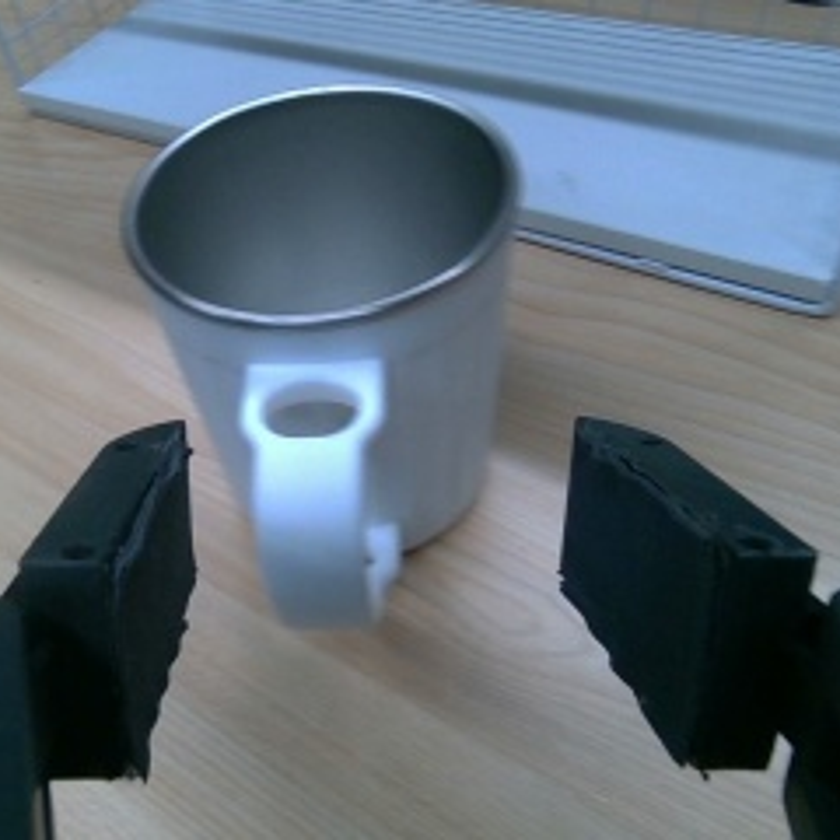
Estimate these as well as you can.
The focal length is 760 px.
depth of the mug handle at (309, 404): 5.9 inches
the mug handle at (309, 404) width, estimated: 0.8 inches
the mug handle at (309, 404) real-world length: 2.0 inches
